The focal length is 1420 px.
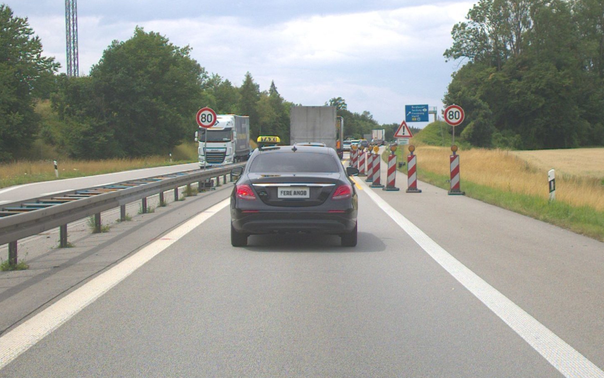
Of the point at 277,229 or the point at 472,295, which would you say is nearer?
the point at 472,295

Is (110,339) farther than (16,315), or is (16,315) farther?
(16,315)

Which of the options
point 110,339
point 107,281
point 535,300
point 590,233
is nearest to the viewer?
point 110,339

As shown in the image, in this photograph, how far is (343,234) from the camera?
62.8 ft

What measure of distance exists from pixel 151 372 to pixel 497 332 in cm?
329

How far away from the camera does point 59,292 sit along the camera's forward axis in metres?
14.2

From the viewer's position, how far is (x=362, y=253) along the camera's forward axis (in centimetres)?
1913

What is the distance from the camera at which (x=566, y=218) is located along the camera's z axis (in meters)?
26.7

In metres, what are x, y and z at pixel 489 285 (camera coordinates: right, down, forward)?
(1.97, 1.00, 14.97)

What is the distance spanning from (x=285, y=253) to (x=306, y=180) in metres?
1.01

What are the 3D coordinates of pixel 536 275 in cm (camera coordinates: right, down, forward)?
(265, 96, 1602)

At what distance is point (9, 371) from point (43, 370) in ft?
0.75

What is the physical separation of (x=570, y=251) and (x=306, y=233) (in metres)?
3.65

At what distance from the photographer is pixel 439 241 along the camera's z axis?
21.3 meters

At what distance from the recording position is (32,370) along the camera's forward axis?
9.28 m

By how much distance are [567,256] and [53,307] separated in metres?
8.19

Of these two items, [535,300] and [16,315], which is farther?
[535,300]

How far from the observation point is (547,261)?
59.3 feet

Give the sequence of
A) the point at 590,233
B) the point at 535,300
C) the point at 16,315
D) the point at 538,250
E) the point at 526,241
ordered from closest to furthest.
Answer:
the point at 16,315
the point at 535,300
the point at 538,250
the point at 526,241
the point at 590,233

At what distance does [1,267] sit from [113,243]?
3.23m

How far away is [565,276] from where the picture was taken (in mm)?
16031

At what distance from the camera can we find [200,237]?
2202cm

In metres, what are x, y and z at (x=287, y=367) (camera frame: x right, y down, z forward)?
(-0.09, 1.18, 9.52)
